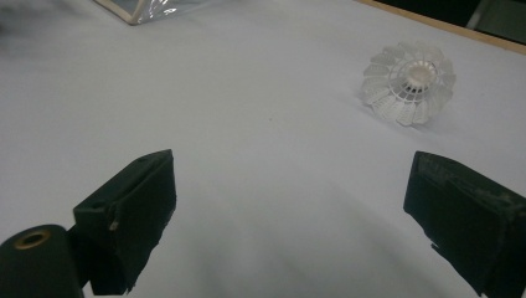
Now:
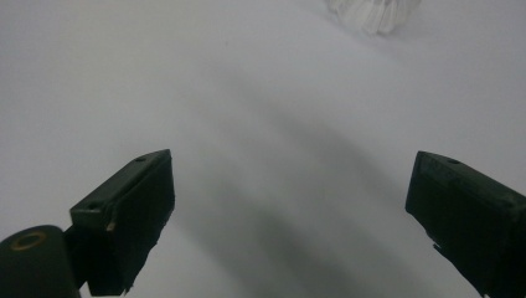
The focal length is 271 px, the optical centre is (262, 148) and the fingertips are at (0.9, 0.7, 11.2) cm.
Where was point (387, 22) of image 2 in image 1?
[421, 116]
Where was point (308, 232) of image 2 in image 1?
out of view
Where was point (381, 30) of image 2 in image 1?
[415, 122]
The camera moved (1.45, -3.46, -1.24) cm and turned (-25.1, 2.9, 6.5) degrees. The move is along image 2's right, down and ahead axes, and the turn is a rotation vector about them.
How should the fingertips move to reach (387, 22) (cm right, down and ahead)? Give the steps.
Same point in image 1: (421, 116)
Lens distortion: small
With the camera's turn undone = (421, 116) rotated by (25.1, -2.9, -6.5) degrees = (417, -38)
Shift in y = -38 - 22 = -60 px
Pixels from centre = -38 - 148 = -186 px
Depth = (focal length * move down - pixels from centre * move ahead) / shift = (271 * (-3.46) - (-186) * (-1.24)) / (-60) = (-937.66 - 230.64) / (-60) = -1168.3 / (-60) = 19.5 cm
Right of the camera ~ 9.1 cm
Down from the camera ~ -9.2 cm
Offset = (right, down, depth) - fingertips = (9.1, -9.2, 19.5) - (0.9, 0.7, 11.2) = (8.2, -9.9, 8.3) cm
Between the fingers? no
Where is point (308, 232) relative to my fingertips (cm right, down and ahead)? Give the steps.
Same point in image 1: out of view, so can't triangulate
Depth ~ 15.4 cm
Right of the camera = (x - centre x) * depth / focal length = (308 - 262) * 15.4 / 271 = 2.6 cm
Down from the camera = (y - centre y) * depth / focal length = (232 - 148) * 15.4 / 271 = 4.8 cm
Offset = (right, down, depth) - fingertips = (2.6, 4.8, 15.4) - (0.9, 0.7, 11.2) = (1.7, 4.1, 4.2) cm
Between the fingers? no
